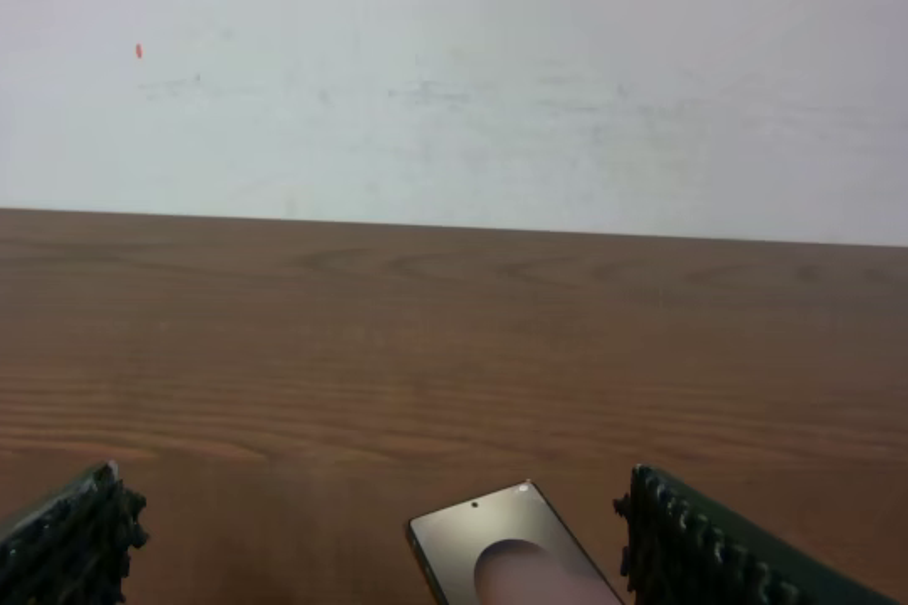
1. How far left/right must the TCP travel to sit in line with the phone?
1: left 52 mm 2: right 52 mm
2
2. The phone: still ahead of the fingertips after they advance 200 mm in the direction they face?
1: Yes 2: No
2
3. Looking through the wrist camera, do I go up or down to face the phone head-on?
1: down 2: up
1
